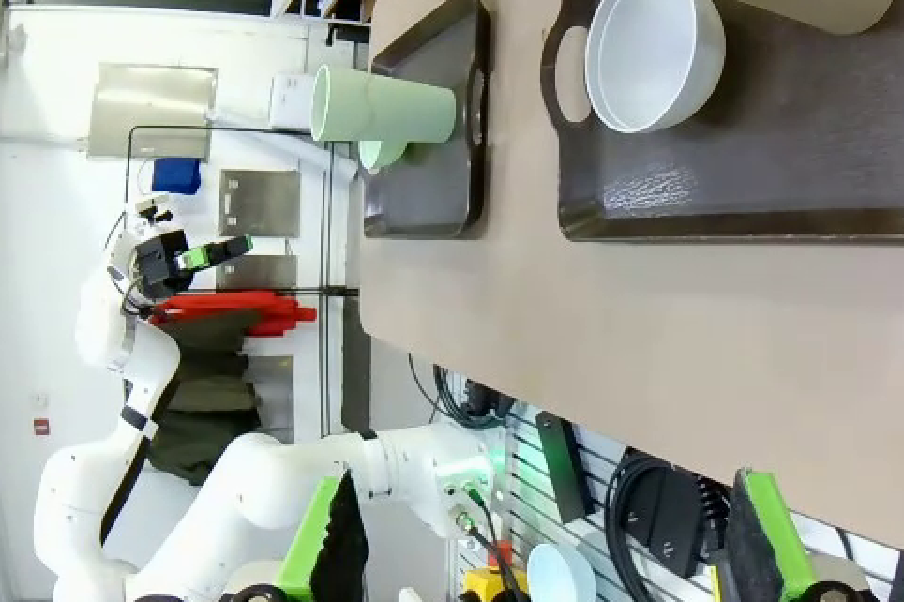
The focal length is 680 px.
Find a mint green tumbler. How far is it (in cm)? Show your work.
Location: (353, 104)
Edge pixels: (384, 77), (384, 141)
Size in the image = 141 − 77 = 64 px
Physical size ≈ 7.3 cm
Distance from the camera = focal length × physical size ÷ size in the image = 680 × 7.3 ÷ 64 = 77.6 cm
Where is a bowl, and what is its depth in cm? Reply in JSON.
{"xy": [659, 42], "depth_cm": 44.4}
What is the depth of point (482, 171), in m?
0.724
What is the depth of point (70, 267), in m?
3.190
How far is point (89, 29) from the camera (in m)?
3.111
